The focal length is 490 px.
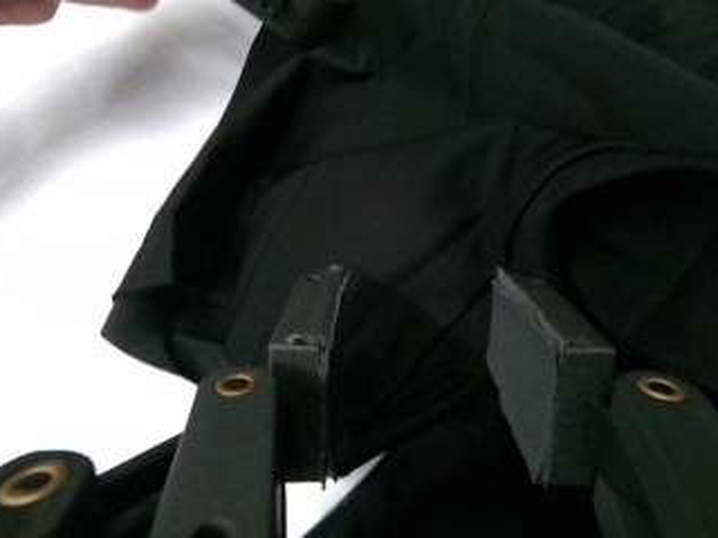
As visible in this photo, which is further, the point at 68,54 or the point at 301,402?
the point at 68,54

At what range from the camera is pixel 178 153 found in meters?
0.189

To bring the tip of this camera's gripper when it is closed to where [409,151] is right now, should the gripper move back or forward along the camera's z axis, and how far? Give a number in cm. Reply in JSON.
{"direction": "forward", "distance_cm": 4.2}

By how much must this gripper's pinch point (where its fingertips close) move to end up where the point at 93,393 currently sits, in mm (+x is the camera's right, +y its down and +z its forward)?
(-93, 30, 39)

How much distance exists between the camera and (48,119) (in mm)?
233

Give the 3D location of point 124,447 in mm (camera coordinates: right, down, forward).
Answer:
(-66, 51, 138)

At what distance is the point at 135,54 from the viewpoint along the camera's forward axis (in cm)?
23.2

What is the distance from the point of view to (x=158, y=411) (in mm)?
140

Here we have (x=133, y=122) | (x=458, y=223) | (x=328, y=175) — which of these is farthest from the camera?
(x=133, y=122)

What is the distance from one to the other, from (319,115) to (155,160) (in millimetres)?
68

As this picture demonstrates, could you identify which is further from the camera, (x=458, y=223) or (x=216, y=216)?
(x=216, y=216)

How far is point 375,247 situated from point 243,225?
0.057 meters

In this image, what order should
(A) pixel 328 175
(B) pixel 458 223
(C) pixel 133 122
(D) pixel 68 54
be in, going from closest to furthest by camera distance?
(B) pixel 458 223
(A) pixel 328 175
(C) pixel 133 122
(D) pixel 68 54

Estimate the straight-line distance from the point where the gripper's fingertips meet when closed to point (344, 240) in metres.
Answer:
0.038

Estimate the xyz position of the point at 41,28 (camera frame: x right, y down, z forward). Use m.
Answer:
(-0.182, -0.138, 0.281)

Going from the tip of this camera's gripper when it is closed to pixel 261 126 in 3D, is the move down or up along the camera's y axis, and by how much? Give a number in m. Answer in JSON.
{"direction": "up", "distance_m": 0.059}

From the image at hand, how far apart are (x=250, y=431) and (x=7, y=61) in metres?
0.316

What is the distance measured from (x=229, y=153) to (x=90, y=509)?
0.425ft

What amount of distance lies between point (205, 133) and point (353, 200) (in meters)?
0.075

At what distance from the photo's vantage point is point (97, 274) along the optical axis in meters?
0.174

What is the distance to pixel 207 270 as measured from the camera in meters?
0.162

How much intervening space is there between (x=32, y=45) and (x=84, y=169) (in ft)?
0.420

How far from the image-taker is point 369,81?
176 millimetres

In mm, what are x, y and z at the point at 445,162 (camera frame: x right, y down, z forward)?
(26, -32, 145)

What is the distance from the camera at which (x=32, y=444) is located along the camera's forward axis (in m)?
0.151

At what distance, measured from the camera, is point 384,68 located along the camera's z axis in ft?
0.575

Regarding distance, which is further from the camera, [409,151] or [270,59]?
[270,59]
